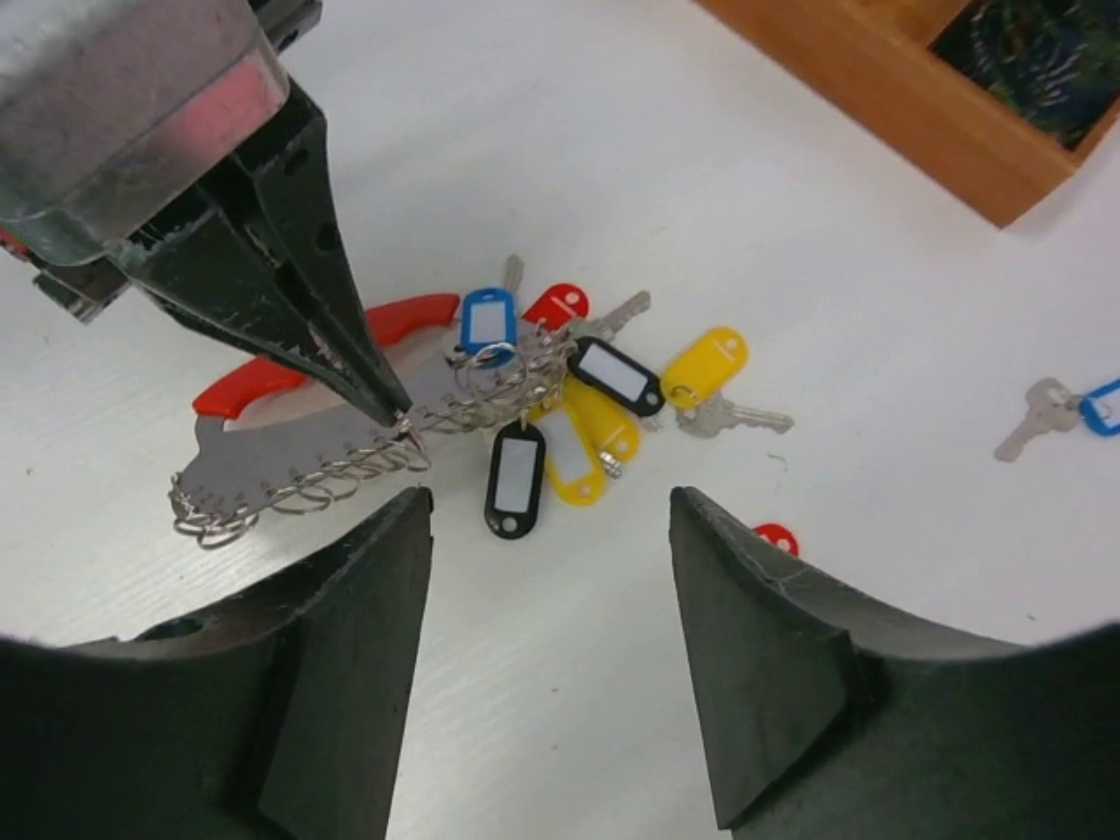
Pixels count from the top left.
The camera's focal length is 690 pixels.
**If you push the blue-tagged key at (1098,406) toward the centre of the photo, on which side of it are you, right or left?**
right

**Claim one: the red plastic handle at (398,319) sits left of the yellow-tagged key at (713,359). Claim two: the red plastic handle sits right of the yellow-tagged key at (713,359). Which claim is false, the first claim or the second claim?**
the second claim

